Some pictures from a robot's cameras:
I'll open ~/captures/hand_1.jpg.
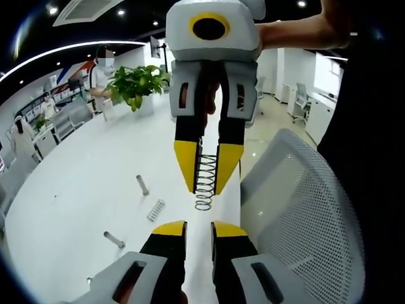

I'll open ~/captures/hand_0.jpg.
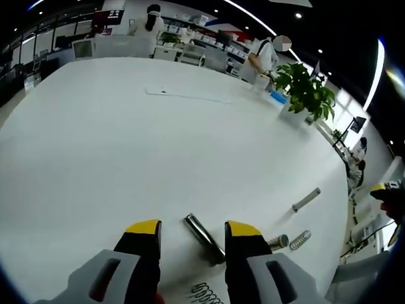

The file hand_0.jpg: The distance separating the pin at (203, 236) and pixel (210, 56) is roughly 2.37 m.
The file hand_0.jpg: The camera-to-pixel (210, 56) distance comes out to 1.86 m.
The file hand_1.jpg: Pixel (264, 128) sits 2.41 m from the camera.
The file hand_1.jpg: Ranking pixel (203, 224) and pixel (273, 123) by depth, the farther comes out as pixel (273, 123).
